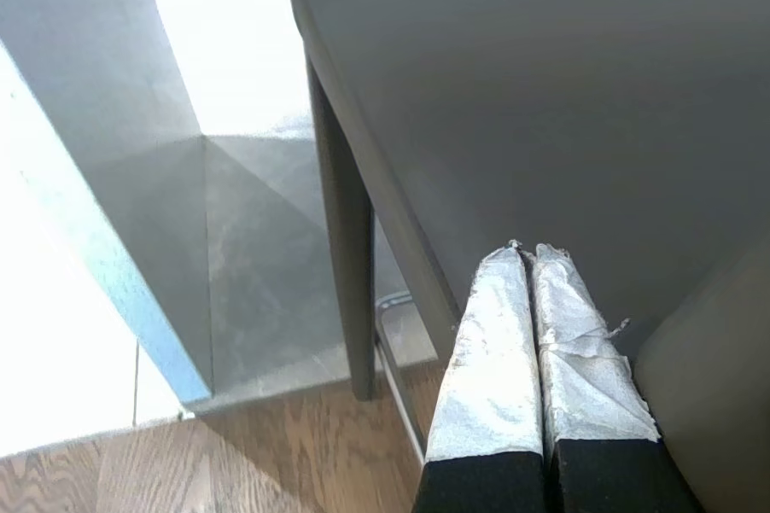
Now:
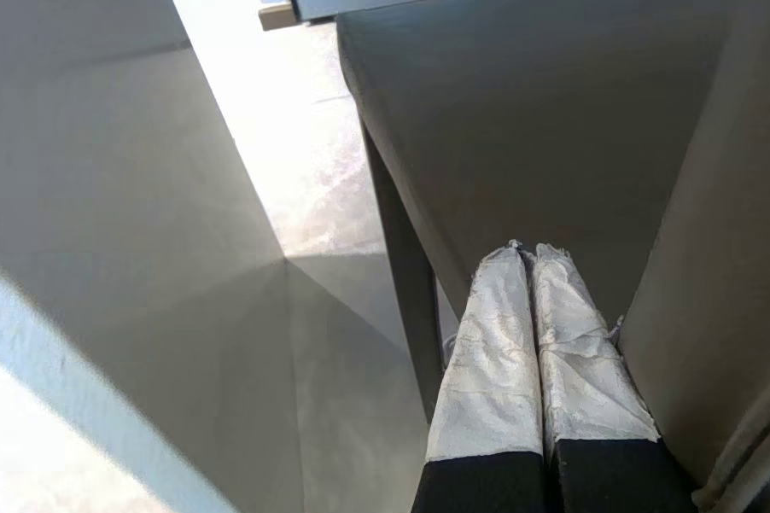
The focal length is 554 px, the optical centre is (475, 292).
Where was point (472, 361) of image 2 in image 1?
on the gripper
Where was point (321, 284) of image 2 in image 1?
[238, 160]
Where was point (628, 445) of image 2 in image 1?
on the gripper
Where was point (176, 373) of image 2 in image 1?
[104, 155]
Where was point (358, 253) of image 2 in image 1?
[278, 138]
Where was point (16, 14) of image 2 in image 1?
out of view
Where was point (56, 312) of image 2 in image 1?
[12, 43]
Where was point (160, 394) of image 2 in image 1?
[91, 161]
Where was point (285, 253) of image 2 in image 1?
[203, 130]
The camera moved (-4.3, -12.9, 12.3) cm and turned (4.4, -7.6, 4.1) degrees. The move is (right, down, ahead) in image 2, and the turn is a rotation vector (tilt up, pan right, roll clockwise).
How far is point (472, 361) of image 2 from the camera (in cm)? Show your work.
Match in image 1: it moves with the camera, so can't triangulate
Depth by eye ≈ 9.8 cm
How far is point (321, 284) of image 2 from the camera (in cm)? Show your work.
Match in image 1: (238, 160)
Lens distortion: small
Without the rotation = (238, 160) rotated by (-4.4, 7.6, -4.1) degrees = (317, 223)
Parallax in y = 223 − 284 = -61 px
Pixels from centre = 223 − 292 = -69 px
Depth = (focal length × move down − pixels from centre × move ahead) ÷ parallax = (554 × (-12.9) − (-69) × 12.3) ÷ (-61) = (-7146.6 − (-848.7)) ÷ (-61) = -6297.9 ÷ (-61) = 103.2 cm
